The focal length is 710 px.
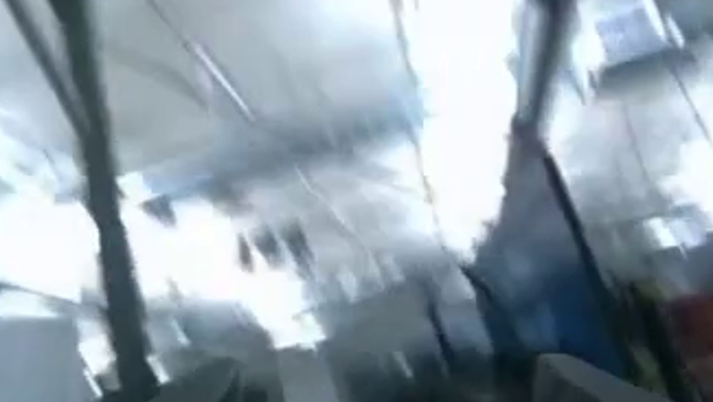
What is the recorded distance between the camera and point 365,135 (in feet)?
12.73

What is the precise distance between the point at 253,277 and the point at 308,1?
1.98 meters

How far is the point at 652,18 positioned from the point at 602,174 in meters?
0.91

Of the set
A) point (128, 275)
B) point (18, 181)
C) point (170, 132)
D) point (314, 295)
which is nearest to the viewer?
point (128, 275)

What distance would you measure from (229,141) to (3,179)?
1.26 m

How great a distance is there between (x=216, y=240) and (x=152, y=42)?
1632mm

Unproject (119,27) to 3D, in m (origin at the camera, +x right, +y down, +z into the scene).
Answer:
(-0.934, -0.676, 2.805)

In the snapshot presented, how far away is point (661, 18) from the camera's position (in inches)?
135.04

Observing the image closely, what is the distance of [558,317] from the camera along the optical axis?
1160 millimetres

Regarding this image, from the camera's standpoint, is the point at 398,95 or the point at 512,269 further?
the point at 398,95

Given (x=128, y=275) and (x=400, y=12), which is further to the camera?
(x=400, y=12)

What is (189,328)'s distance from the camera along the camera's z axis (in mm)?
4100

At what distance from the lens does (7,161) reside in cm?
364.5

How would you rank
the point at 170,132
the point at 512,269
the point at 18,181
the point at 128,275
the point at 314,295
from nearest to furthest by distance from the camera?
1. the point at 128,275
2. the point at 512,269
3. the point at 170,132
4. the point at 18,181
5. the point at 314,295

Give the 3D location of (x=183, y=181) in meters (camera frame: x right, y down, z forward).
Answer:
(-0.946, -0.103, 3.842)

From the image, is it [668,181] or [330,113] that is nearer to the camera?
[330,113]

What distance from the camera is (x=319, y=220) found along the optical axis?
4387 millimetres

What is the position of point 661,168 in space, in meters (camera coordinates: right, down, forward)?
(1.661, -0.173, 4.000)

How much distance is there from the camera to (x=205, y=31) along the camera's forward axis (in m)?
2.94

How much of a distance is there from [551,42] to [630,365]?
1.46 m

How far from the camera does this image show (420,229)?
456.8 cm

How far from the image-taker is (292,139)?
380.4 cm

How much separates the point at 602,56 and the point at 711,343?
179.8cm
